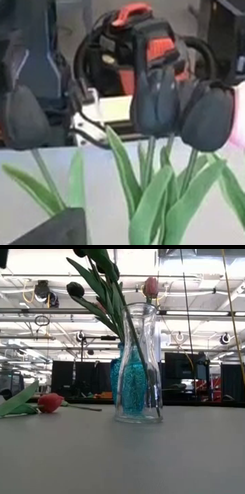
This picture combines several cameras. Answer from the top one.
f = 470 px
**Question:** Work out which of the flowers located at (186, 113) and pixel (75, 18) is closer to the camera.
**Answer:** the flowers located at (186, 113)

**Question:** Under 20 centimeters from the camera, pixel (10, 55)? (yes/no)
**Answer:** no

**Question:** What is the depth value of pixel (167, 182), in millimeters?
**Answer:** 309 millimeters

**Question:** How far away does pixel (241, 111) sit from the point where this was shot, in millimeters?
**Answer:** 295 millimeters

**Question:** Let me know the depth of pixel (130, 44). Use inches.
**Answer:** 75 inches

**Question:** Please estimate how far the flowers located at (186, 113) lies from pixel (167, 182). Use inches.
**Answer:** 2 inches

